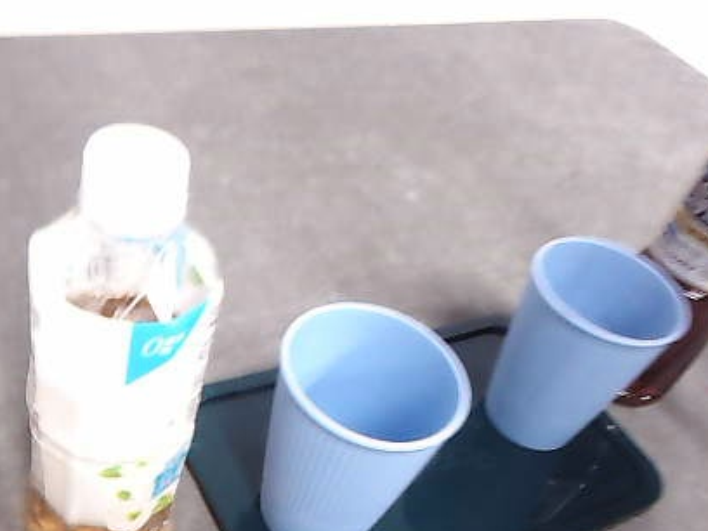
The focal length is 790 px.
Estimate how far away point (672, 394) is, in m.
0.546
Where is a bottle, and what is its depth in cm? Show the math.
Location: (124, 276)
Edges: (31, 356), (206, 357)
Apparent size = sqrt((206 - 31)^2 + (357 - 356)^2) = 175 px
True size ≈ 5.8 cm
Distance = focal length * true size / apparent size = 790 * 5.8 / 175 = 26.2 cm
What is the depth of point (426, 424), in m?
0.357
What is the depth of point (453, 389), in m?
0.347
